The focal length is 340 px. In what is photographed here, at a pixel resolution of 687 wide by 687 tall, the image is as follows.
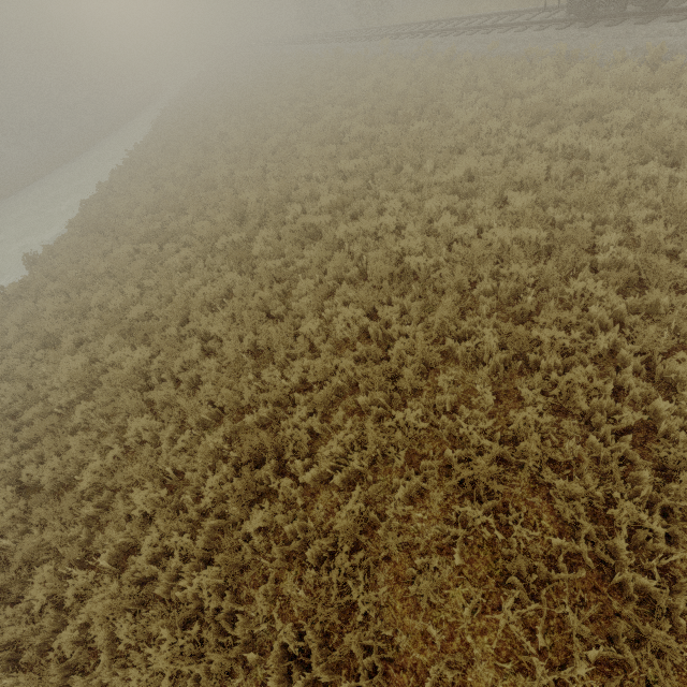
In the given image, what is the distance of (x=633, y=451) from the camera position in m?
4.08

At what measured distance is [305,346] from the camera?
7070mm

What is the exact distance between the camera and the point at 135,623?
15.1 feet

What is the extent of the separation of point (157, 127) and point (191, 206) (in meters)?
22.9

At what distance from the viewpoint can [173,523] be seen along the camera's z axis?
16.9 ft

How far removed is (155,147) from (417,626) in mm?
29916

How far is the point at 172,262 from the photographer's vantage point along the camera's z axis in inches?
443

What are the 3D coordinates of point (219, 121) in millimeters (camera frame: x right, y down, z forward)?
(-8059, -14409, 22328)

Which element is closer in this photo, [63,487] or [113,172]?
[63,487]

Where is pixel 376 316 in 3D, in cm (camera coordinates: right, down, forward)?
(69, -58, 727)

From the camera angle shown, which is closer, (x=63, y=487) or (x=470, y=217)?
(x=63, y=487)

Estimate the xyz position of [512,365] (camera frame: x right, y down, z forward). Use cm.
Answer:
(274, 36, 557)

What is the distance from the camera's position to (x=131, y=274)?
11805mm

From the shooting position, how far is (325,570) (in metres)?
4.37

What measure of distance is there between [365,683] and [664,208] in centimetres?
854

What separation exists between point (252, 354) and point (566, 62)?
13.9 metres

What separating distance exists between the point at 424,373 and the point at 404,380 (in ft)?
1.83

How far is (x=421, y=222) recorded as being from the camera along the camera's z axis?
26.5 feet

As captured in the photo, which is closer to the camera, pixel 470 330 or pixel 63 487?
pixel 470 330

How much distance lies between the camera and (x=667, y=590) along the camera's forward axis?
10.6 ft

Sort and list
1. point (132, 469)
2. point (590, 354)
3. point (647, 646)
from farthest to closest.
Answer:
point (132, 469) > point (590, 354) > point (647, 646)

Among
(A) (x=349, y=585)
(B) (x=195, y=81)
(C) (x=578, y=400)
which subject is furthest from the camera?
(B) (x=195, y=81)
